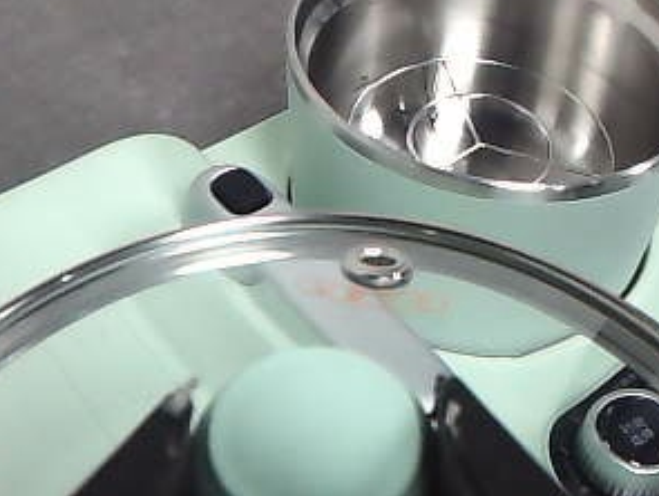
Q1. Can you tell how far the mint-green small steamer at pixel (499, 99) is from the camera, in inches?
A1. about 17.1 inches

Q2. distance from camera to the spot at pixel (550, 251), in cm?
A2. about 34.9 centimetres

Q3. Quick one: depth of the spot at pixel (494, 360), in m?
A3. about 0.383 metres

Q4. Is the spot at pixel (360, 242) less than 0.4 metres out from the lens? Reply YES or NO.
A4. YES

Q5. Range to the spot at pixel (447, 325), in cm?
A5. about 38.0 centimetres

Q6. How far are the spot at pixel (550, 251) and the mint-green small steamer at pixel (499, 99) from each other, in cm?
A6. about 10.8 centimetres

